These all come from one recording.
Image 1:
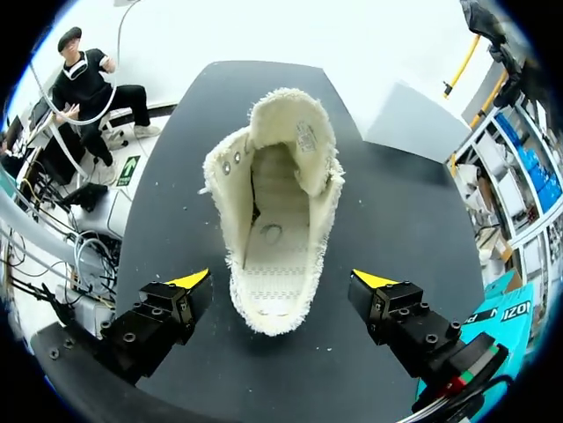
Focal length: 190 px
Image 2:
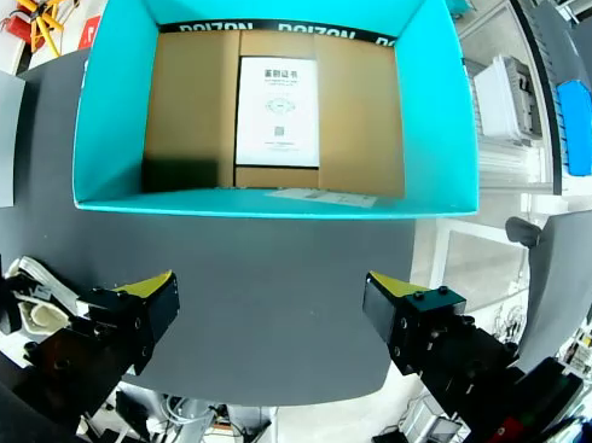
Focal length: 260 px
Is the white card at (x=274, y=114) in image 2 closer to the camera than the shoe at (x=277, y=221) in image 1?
no

